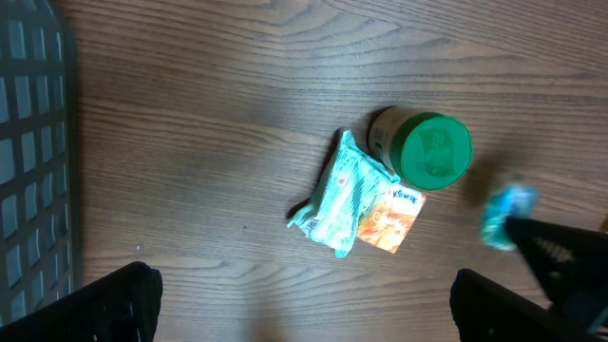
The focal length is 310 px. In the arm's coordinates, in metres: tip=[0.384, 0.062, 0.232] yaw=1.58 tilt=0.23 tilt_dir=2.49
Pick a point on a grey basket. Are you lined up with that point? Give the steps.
Grey basket: pixel (41, 271)
Going straight down, the gripper lands at: (271, 142)
Gap right in the image ≈ -0.181 m
Gap up in the image ≈ -0.080 m
Image right, in the arm's axes = (cos(yaw), sin(yaw)) = (cos(1.58), sin(1.58)) = (-0.009, 1.000)
Image up, in the arm's axes = (-sin(yaw), cos(yaw)) = (-1.000, -0.009)
Move = gap right × image right + gap up × image up = -0.181 × (-0.009, 1.000) + (-0.080) × (-1.000, -0.009) = (0.082, -0.180) m
Target = tip + move = (0.384, 0.062) + (0.082, -0.180) = (0.466, -0.118) m
Length of the move = √(0.082² + (-0.180)²) = 0.198 m
Lined up (within 0.02 m)? 0.198 ≥ 0.02, so no
